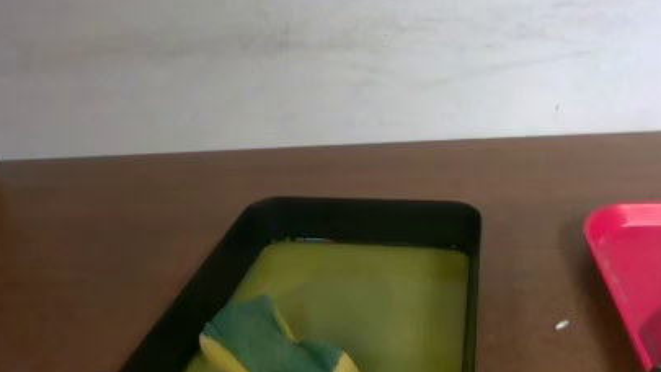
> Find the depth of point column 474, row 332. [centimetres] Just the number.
29.8
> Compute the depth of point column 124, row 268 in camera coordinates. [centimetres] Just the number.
45.1
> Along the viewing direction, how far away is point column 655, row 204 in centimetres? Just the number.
40.6
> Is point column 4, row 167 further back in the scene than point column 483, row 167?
yes
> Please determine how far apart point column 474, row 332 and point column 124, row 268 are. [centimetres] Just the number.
29.5
